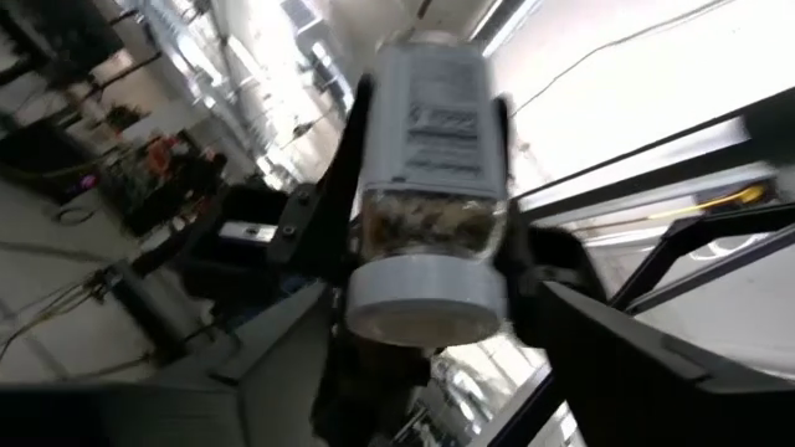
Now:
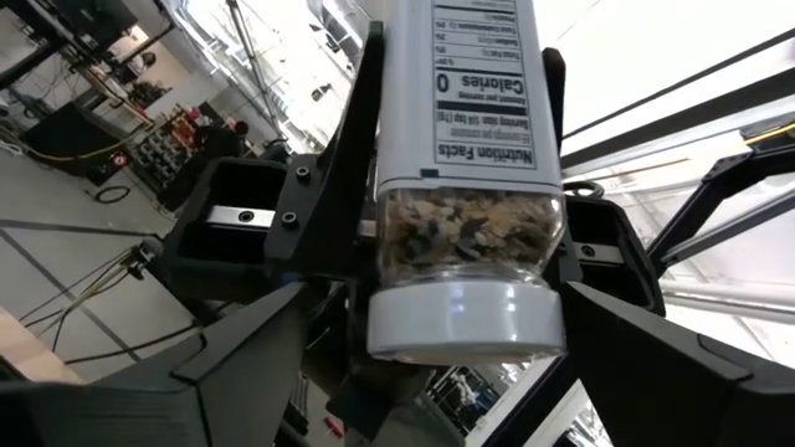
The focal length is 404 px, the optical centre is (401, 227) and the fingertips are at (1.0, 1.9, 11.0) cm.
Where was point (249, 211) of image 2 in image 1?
[254, 227]
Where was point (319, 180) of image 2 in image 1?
[316, 200]
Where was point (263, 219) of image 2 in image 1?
[265, 235]
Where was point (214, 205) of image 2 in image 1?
[225, 221]
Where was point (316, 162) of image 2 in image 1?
[315, 187]
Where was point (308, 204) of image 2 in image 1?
[305, 218]
